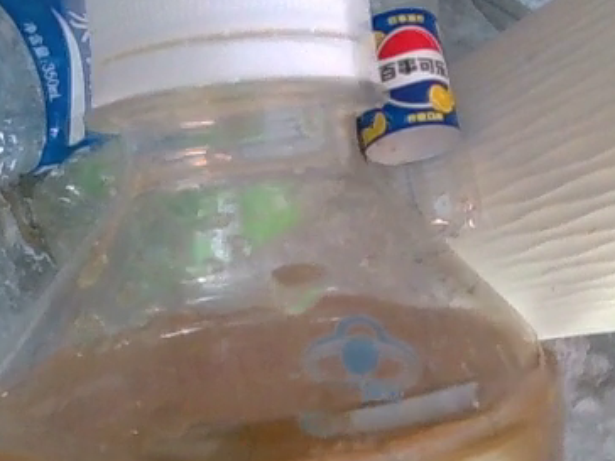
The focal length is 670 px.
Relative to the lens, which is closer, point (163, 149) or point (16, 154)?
point (163, 149)

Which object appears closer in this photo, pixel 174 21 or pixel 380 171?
pixel 174 21

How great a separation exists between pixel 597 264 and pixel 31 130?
314 mm

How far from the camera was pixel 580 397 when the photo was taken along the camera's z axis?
0.551 m

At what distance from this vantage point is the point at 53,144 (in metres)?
0.233

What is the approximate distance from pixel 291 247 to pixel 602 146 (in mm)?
336

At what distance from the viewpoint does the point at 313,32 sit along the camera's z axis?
0.253ft

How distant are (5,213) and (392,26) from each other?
25.6cm

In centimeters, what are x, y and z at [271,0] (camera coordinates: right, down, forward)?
(-0.4, -2.5, 7.6)

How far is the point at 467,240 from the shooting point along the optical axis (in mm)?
433

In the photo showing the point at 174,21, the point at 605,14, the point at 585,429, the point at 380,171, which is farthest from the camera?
the point at 585,429

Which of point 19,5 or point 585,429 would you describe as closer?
point 19,5

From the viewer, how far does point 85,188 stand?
25.2cm

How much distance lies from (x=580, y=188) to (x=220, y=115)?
1.115 feet

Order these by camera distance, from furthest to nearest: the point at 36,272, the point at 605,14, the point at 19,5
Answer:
1. the point at 605,14
2. the point at 36,272
3. the point at 19,5

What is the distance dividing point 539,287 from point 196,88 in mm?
385

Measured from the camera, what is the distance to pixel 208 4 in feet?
0.246

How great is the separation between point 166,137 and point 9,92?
0.522 ft

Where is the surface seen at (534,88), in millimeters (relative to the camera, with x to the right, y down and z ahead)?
(131, -81, 398)

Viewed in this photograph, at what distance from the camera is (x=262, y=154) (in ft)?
0.249

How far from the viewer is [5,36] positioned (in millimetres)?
212

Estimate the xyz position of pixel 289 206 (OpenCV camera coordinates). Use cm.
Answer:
(-0.2, -0.2, 7.3)

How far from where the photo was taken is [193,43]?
0.075 meters
